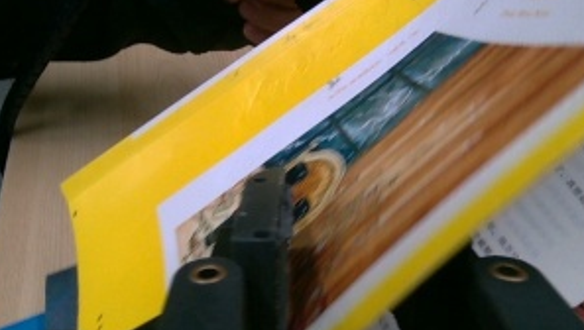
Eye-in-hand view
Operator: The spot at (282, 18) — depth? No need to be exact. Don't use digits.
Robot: Ten inches.
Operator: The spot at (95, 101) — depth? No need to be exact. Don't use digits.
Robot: Fourteen inches.
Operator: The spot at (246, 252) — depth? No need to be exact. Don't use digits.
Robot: Three inches.
